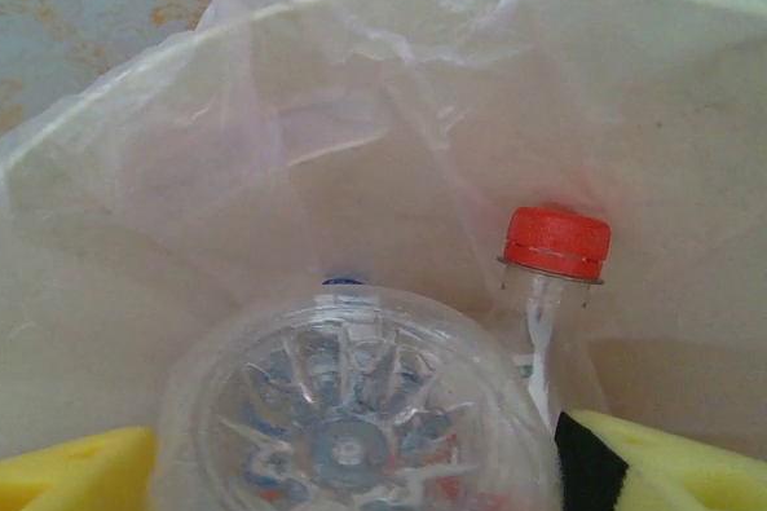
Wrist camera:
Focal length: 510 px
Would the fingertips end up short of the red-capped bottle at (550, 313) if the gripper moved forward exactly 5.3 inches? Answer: nope
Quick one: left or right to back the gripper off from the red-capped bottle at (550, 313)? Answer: left
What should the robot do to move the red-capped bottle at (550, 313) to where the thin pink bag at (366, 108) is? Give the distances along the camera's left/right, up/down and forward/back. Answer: 2.3 inches to the left; 2.2 inches up; 1.2 inches back
